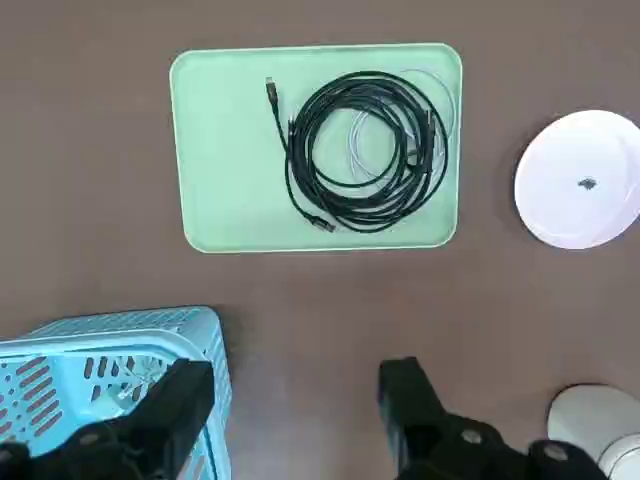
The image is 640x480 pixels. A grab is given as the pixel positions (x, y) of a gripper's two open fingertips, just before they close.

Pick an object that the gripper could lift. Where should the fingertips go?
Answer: [[266, 112], [288, 107]]

